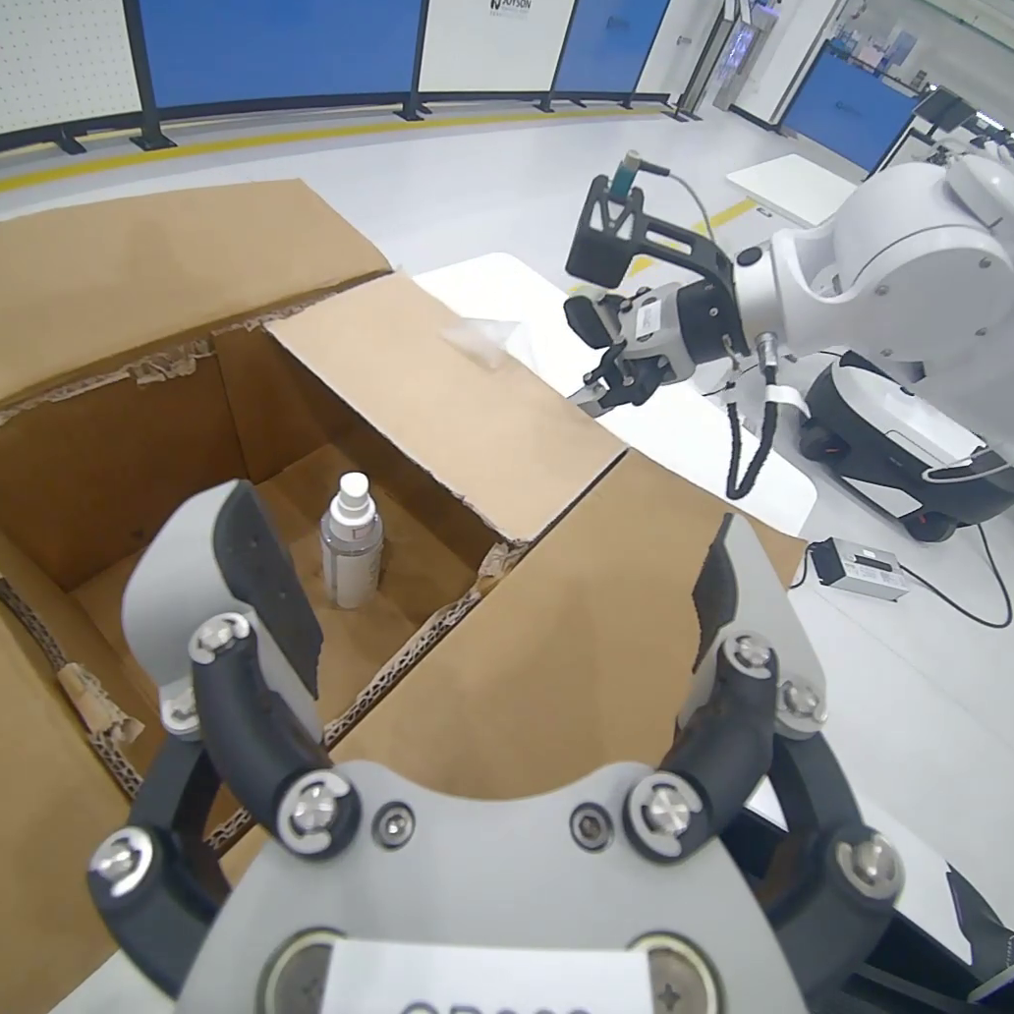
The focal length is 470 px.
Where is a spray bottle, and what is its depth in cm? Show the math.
Position in the image: (354, 550)
Edges: (320, 540), (383, 540)
Size in pixels = 383 - 320 = 63 px
Physical size ≈ 3.8 cm
Depth = focal length * physical size / size in pixels = 470 * 3.8 / 63 = 28.3 cm
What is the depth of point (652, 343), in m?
0.322
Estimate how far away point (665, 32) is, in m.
3.758
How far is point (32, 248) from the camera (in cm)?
25.2
